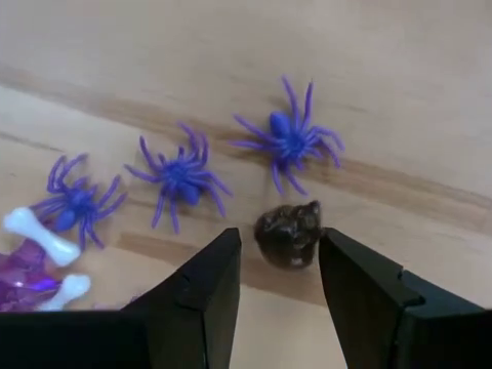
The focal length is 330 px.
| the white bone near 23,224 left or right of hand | Left |
